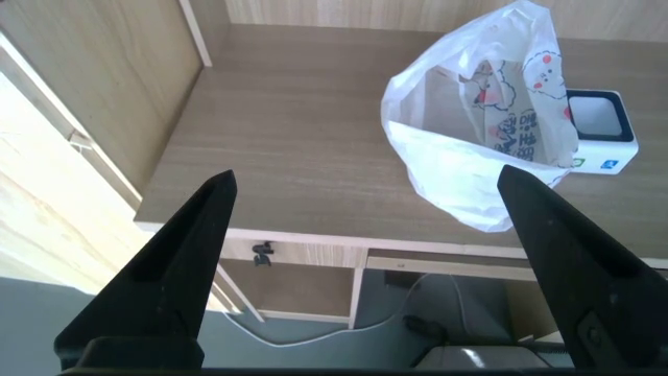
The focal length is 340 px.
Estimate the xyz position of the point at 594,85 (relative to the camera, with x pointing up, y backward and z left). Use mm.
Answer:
(204, -613, -470)

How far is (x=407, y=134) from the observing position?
39.6 cm

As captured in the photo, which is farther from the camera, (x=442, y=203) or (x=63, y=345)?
(x=442, y=203)

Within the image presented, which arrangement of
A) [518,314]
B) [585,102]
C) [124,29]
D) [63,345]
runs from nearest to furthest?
[63,345], [124,29], [585,102], [518,314]

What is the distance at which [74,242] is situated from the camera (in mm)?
675

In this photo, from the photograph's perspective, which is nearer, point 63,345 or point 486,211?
point 63,345

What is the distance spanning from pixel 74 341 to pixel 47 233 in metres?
0.768

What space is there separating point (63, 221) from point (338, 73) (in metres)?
0.546

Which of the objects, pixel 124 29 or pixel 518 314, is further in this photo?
pixel 518 314

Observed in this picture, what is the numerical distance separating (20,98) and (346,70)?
0.464 meters

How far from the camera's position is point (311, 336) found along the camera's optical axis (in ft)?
3.465

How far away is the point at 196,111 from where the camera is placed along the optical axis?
0.570 m

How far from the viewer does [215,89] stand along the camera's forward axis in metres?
0.601

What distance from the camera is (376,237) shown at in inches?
17.51

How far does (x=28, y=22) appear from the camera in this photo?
325 millimetres

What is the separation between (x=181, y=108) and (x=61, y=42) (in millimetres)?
233

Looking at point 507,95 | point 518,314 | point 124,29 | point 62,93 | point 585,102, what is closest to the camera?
point 62,93

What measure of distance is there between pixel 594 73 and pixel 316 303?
2.736 feet

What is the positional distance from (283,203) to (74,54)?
28.9 centimetres

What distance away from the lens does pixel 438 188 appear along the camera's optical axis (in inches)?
16.44

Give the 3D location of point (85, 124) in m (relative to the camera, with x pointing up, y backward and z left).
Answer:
(0.087, -0.402, 0.290)

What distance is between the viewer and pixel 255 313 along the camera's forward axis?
0.992 meters

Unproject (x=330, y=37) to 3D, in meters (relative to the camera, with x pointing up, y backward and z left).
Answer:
(0.324, -0.689, 0.004)
